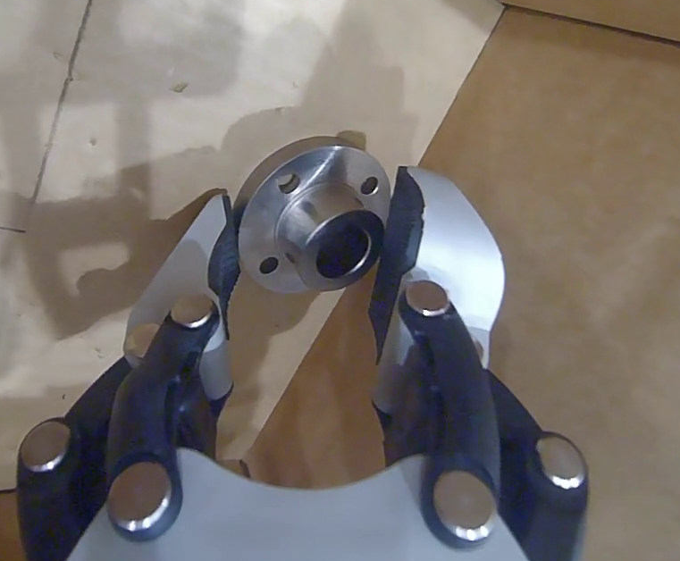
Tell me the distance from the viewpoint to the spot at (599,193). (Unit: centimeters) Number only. 10.9
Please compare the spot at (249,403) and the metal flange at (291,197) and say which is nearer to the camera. metal flange at (291,197)
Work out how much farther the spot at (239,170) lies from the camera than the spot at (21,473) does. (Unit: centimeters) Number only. 5.1
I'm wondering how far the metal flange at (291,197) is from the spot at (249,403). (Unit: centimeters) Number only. 11.1
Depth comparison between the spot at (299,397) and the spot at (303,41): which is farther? spot at (299,397)
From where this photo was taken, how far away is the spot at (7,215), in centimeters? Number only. 9.8
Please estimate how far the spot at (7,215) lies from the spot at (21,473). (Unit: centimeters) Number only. 6.4
